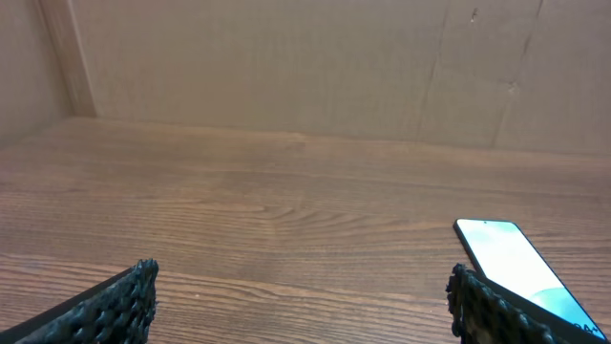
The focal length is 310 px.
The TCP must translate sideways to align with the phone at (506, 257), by 8.5 inches to the right.
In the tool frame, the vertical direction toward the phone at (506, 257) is down.
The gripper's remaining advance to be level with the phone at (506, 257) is 7.4 inches.
